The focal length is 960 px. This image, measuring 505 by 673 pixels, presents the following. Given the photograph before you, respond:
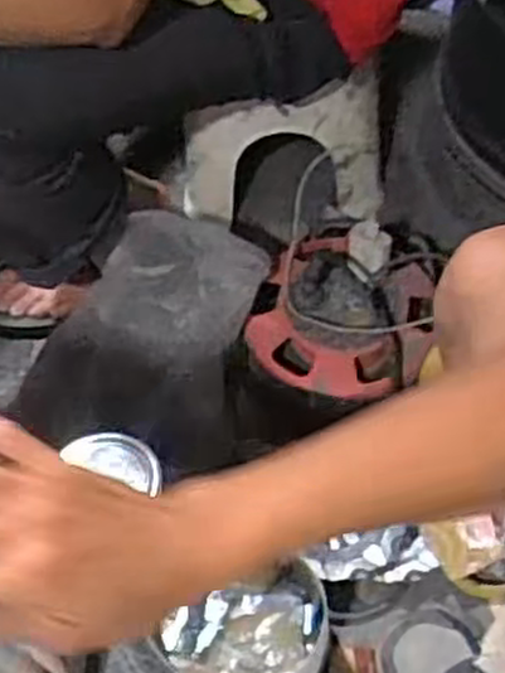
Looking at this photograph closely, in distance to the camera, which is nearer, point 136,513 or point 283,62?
point 136,513

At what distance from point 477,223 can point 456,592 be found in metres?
0.468

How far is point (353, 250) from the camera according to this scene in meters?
0.943

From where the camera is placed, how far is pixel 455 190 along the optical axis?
115.5 cm

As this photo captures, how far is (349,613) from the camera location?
87.0cm

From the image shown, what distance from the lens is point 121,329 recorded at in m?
0.978

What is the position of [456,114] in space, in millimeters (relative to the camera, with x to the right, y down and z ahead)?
(245, -264, 1168)

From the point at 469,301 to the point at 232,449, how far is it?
40.0 centimetres

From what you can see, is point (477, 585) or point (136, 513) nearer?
point (136, 513)

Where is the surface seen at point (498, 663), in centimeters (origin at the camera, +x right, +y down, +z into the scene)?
(17.0, 22.5, 64.2)

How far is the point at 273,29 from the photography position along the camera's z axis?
2.886ft

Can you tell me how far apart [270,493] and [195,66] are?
504 mm

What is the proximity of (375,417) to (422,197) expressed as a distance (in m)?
0.719

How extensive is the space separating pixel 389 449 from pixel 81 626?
0.565 ft

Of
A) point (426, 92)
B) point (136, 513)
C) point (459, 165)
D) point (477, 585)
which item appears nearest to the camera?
point (136, 513)

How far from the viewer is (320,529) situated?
1.549 ft

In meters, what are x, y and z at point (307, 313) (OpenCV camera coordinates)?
(0.056, -0.022, 0.963)

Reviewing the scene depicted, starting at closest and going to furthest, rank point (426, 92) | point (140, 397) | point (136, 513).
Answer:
point (136, 513) < point (140, 397) < point (426, 92)

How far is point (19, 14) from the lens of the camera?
70.1 centimetres

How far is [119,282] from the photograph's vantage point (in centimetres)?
99.3

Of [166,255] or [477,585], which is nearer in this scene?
[477,585]

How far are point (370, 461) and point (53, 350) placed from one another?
54.9cm

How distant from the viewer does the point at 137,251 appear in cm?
99.3
